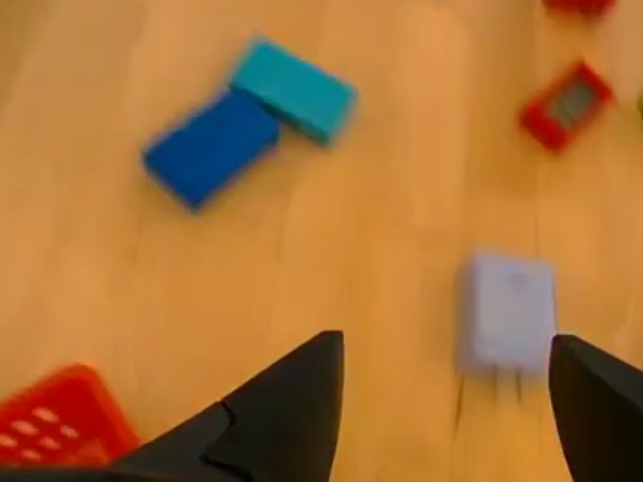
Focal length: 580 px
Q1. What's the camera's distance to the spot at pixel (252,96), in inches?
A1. 12.0 inches

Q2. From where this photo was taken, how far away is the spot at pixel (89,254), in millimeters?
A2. 272 millimeters

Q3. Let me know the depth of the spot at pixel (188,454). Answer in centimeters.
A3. 6.3 centimeters

